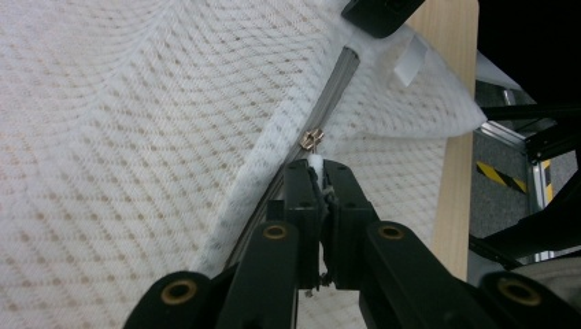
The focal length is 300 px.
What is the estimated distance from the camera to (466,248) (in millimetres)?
165

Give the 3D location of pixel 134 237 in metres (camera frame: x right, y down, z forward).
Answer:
(-0.064, 0.030, 0.122)

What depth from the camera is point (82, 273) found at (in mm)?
112

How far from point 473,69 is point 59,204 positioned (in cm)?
28.3

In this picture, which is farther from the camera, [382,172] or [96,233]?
[382,172]

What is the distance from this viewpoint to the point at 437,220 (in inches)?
6.59

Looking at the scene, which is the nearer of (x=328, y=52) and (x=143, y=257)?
(x=143, y=257)

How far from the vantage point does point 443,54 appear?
23.3 cm

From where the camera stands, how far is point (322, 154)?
154mm

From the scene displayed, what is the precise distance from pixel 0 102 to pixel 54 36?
42mm

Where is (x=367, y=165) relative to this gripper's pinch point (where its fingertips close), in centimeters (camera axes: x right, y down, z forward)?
(3.3, -0.7, 5.2)

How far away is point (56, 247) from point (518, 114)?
167.5 cm

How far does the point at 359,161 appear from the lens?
164mm

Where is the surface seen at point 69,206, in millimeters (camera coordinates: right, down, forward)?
(-89, 17, 119)

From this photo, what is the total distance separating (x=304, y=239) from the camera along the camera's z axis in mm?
80

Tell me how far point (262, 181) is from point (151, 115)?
0.064 m

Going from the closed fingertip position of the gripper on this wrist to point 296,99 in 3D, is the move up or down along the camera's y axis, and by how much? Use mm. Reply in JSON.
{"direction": "up", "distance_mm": 41}

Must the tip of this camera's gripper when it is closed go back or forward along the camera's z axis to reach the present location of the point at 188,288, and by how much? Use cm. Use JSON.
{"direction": "back", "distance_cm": 5.7}

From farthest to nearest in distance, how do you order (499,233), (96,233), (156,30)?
(499,233) → (156,30) → (96,233)

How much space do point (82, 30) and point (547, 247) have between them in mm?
512

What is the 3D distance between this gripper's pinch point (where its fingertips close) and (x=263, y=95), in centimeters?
6.4

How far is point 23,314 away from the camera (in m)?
0.103

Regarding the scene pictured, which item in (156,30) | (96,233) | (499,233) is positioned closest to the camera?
(96,233)

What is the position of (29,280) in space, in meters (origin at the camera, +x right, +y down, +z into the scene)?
(-0.095, 0.042, 0.107)

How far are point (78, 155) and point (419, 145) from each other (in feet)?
0.586

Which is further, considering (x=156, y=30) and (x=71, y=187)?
(x=156, y=30)

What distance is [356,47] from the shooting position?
0.561 feet
